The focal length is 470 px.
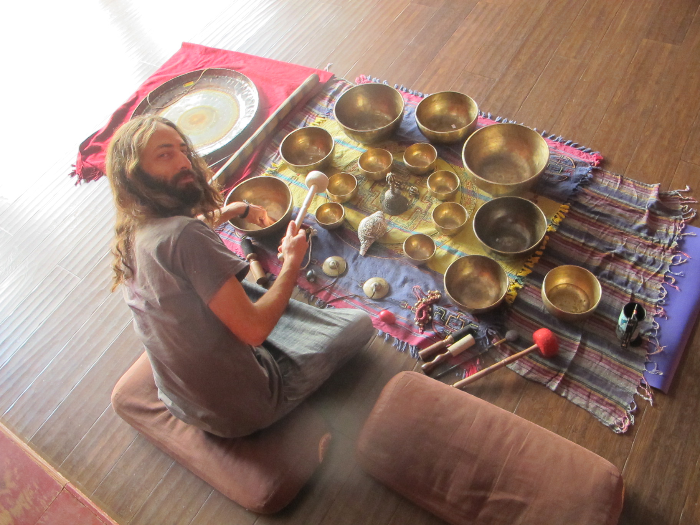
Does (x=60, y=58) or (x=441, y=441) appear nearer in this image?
(x=441, y=441)

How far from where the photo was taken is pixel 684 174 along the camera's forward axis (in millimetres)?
2029

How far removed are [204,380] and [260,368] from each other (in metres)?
0.17

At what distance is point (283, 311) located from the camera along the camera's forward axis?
4.82ft

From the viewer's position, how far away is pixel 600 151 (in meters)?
2.17

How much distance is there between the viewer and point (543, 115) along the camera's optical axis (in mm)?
2342

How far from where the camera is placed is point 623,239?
6.23 feet

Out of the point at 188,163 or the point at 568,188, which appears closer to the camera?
the point at 188,163

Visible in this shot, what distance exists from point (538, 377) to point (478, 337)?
0.24 m

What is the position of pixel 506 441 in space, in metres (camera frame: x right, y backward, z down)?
(0.47, -1.42, 0.54)

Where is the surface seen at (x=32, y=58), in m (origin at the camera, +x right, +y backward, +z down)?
(-2.49, -3.72, -1.60)

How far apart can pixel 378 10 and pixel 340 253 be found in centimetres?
190

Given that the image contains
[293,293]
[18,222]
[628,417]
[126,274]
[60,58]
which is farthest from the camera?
[60,58]

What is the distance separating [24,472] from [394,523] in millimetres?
1368

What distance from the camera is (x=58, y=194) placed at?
9.14 ft

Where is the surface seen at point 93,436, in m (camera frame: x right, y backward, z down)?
(-1.04, -1.93, 0.71)

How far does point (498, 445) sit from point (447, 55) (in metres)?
2.15

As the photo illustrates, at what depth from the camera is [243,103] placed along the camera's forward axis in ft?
8.98

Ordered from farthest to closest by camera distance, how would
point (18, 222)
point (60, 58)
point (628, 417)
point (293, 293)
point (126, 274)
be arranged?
1. point (60, 58)
2. point (18, 222)
3. point (293, 293)
4. point (628, 417)
5. point (126, 274)

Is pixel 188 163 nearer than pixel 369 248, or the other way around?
pixel 188 163

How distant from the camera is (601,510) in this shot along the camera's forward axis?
128cm

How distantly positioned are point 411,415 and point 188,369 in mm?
700

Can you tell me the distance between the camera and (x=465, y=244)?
2.00 m
